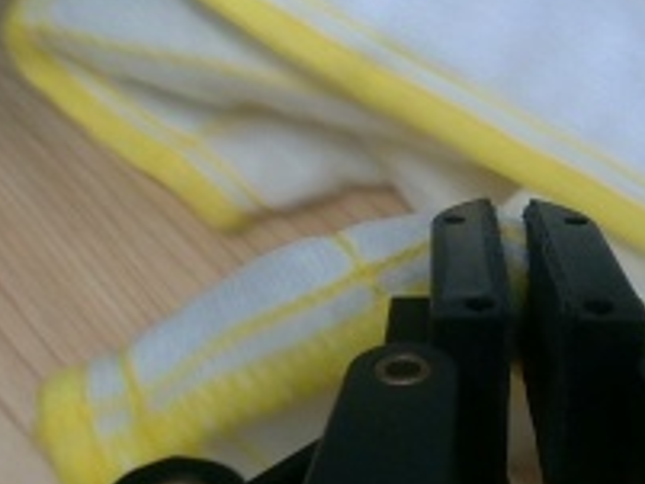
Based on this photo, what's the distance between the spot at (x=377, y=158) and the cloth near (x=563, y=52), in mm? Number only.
50

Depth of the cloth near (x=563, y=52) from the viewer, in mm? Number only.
101

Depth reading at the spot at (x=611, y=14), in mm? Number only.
106

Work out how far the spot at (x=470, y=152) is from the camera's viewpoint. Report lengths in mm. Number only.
99

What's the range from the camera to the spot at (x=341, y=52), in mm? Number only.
103

